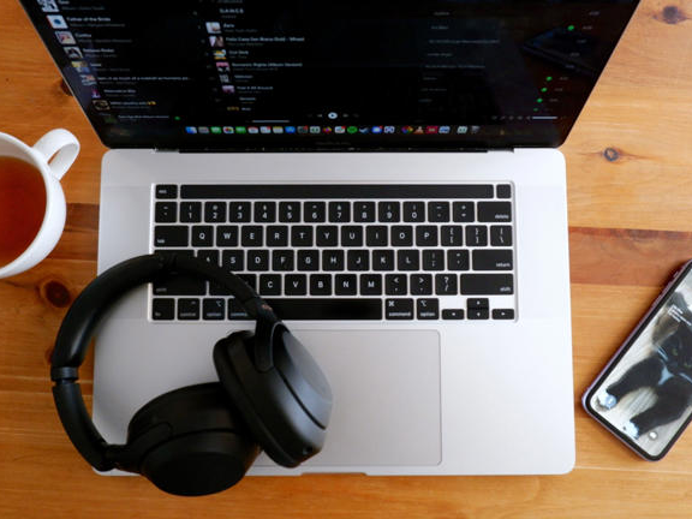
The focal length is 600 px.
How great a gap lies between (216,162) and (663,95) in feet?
1.67

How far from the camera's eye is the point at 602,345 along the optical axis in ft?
2.14

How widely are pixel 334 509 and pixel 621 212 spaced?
1.48 feet

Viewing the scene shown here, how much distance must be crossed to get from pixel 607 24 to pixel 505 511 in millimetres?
480

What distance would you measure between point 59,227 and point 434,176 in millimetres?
382

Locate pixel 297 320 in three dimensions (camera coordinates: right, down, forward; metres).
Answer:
(-0.05, 0.06, 0.62)

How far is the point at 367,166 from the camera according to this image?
646mm

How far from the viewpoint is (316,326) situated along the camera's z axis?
619 millimetres

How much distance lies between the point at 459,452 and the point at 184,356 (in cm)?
30

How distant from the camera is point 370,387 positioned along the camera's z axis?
2.03ft

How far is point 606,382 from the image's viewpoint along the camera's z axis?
64cm

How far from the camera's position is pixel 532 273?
24.9 inches

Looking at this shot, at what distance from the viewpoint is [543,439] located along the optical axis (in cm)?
62

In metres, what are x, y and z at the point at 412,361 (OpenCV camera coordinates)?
(0.07, 0.10, 0.62)

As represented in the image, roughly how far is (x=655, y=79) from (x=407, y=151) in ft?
0.99

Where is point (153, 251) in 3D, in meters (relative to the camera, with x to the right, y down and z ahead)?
(-0.20, -0.01, 0.63)

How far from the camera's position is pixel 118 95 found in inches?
22.4

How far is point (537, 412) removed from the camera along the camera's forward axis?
0.62 m
